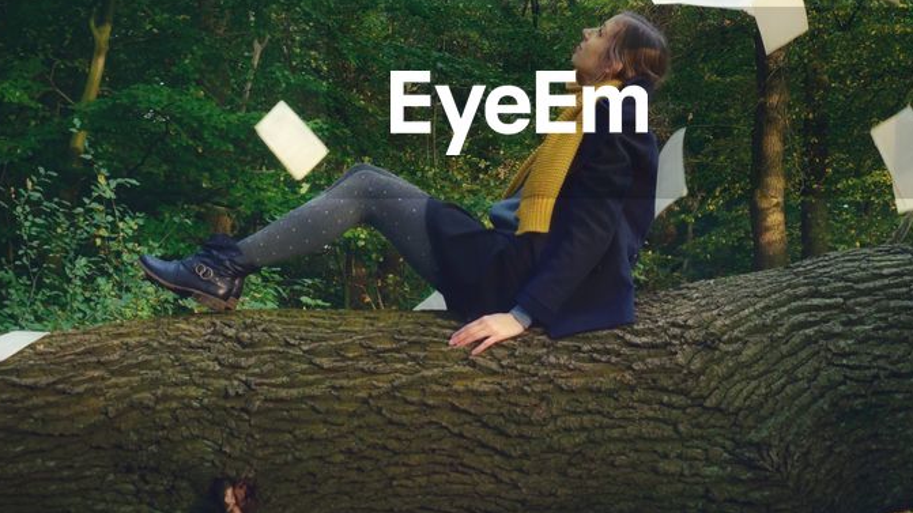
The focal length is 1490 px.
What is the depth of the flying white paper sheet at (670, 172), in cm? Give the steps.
Opposite edges: (684, 127), (656, 217)
Actual span ≈ 24.8 cm
Span in pixels = √((684 - 656)² + (217 - 127)²) = 94 px
Depth = focal length · actual span / span in pixels = 1490 · 24.8 / 94 = 393.1 cm
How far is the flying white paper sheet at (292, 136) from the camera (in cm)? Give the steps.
Opposite edges: (265, 114), (315, 169)
Actual span ≈ 19.1 cm
Span in pixels = √((315 - 265)² + (169 - 114)²) = 74 px
Depth = focal length · actual span / span in pixels = 1490 · 19.1 / 74 = 384.6 cm
